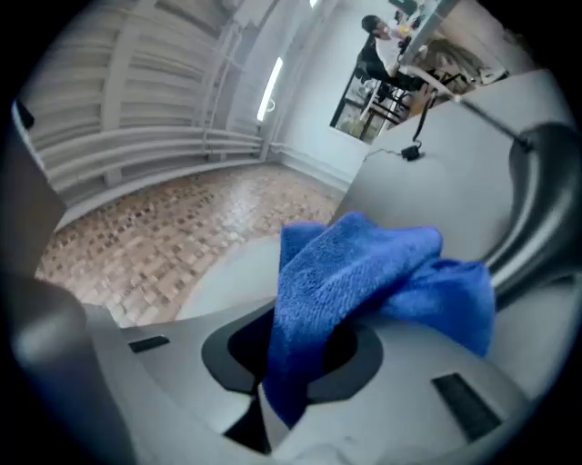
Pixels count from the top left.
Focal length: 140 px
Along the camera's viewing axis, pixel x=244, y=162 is 2.5 m out.
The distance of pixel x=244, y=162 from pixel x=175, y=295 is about 2.7 m.
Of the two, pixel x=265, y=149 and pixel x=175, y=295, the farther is pixel x=265, y=149.
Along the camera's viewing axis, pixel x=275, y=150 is 3.2 m out.
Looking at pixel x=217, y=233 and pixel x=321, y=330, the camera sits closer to pixel x=321, y=330.
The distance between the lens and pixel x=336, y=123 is 2.9 m.
